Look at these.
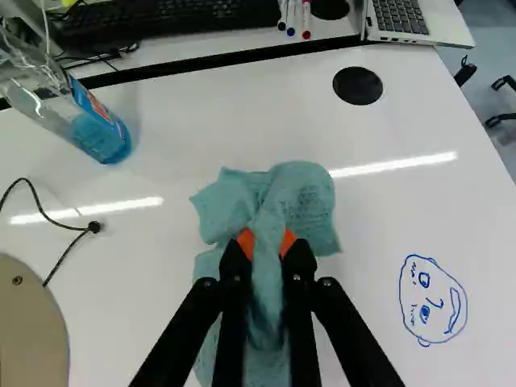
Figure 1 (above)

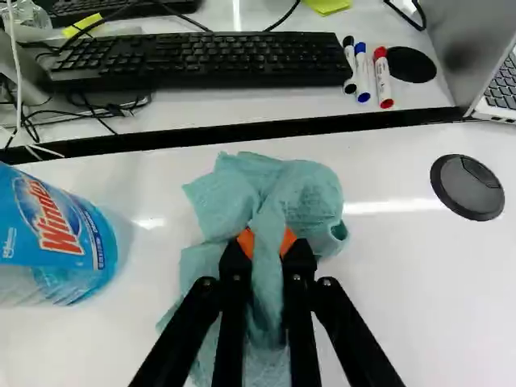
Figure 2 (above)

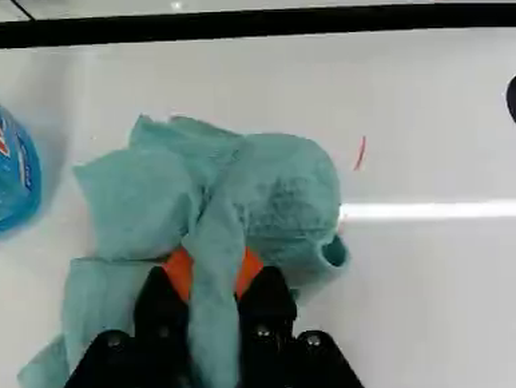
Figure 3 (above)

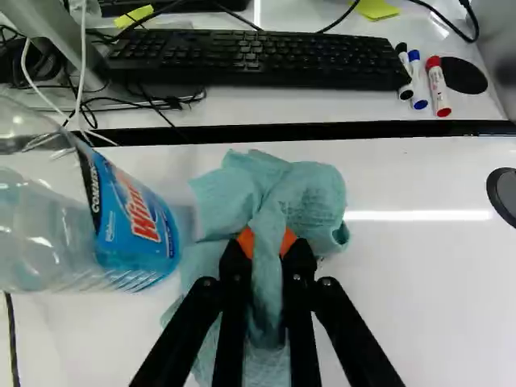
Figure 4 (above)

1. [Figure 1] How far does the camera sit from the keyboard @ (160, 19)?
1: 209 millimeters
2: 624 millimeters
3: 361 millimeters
3: 361 millimeters
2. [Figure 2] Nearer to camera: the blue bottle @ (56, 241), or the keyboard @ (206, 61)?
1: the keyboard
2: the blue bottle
2: the blue bottle
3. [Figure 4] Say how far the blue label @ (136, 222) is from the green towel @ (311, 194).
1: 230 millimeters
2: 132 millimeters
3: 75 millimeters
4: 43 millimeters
2: 132 millimeters
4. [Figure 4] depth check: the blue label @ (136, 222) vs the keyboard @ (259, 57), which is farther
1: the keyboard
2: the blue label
1: the keyboard
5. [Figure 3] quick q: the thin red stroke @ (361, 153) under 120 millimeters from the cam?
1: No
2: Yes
1: No
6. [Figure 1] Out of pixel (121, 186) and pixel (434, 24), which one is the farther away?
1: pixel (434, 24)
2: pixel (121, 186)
1: pixel (434, 24)
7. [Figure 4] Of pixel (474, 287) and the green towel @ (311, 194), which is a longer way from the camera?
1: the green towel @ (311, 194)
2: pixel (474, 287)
2: pixel (474, 287)
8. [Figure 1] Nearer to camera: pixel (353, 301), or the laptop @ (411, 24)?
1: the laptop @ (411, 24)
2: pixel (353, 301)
2: pixel (353, 301)
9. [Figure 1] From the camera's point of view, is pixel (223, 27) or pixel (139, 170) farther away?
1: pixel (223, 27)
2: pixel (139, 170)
1: pixel (223, 27)
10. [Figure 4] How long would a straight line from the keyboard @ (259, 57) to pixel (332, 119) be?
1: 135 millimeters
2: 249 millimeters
1: 135 millimeters
